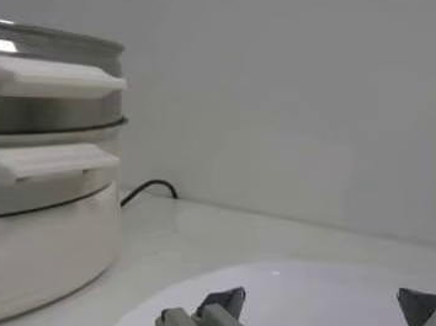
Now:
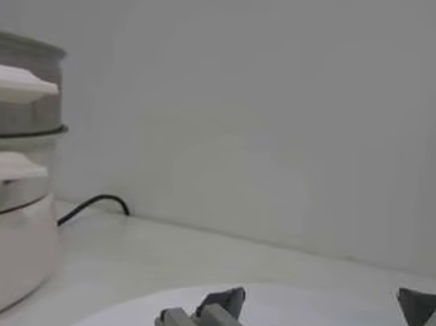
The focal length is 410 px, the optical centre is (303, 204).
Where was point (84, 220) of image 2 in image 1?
[136, 204]
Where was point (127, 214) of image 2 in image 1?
[175, 197]
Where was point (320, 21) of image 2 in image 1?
[358, 2]
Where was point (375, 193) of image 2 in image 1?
[414, 172]
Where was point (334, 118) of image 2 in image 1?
[373, 99]
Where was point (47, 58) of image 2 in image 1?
[110, 54]
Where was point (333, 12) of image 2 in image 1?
out of view
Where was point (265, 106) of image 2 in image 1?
[304, 89]
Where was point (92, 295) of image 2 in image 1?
[156, 273]
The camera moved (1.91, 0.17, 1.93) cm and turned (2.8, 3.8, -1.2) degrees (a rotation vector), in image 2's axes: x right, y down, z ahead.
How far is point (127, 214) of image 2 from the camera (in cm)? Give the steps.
Match in image 1: (175, 197)
Lens distortion: small
With the camera's turn undone = (175, 197) rotated by (-2.8, -3.8, 1.2) degrees = (144, 214)
Parallax in x = 144 - 127 = 17 px
Pixels from centre = 144 - 303 = -159 px
Depth = (focal length · move right - pixels from centre · move ahead) / parallax = (410 · 1.91 - (-159) · 1.93) / 17 = (783.1 - (-306.87)) / 17 = 1089.97 / 17 = 64.1 cm
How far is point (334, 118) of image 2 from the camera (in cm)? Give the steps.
Match in image 1: (373, 99)
Lens distortion: small
With the camera's turn undone = (373, 99) rotated by (-2.8, -3.8, 1.2) degrees = (347, 122)
Parallax in x = 347 - 334 = 13 px
Pixels from centre = 347 - 303 = 44 px
Depth = (focal length · move right - pixels from centre · move ahead) / parallax = (410 · 1.91 - 44 · 1.93) / 13 = (783.1 - 84.92) / 13 = 698.18 / 13 = 53.7 cm
